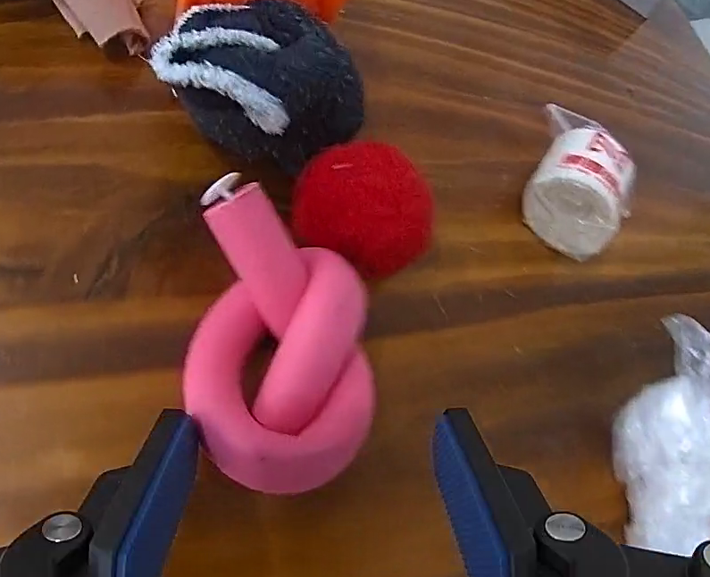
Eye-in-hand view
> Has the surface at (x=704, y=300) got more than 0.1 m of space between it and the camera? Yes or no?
yes
